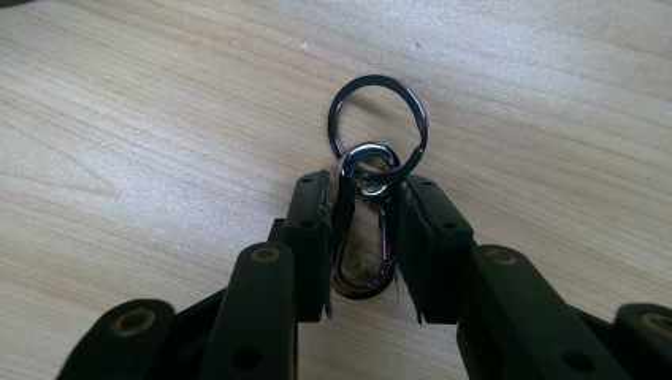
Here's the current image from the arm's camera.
(1) I want to know how far pixel <412, 295> is from the camera. (in cm) Digits only.
Solution: 8.3
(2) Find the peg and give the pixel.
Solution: no peg in view
(3) Where in the image do you see the clip, and how far from the camera (in cm)?
Solution: <363, 238>, 9.5 cm
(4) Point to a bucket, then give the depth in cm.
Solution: not in view
(5) what is distance of pixel <565, 274> to the camera
(in cm) Digits only.
Solution: 11.3
